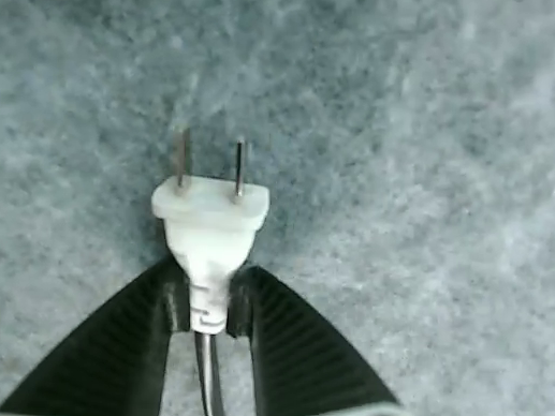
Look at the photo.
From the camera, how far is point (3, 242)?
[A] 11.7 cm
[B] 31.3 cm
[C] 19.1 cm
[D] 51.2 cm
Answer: A
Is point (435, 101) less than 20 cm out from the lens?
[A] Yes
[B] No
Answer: A
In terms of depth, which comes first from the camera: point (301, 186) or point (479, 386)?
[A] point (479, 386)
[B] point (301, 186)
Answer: B
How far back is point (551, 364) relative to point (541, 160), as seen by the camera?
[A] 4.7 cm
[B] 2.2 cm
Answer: B
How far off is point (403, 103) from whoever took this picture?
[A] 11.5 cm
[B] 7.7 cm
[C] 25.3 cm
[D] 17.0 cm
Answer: A
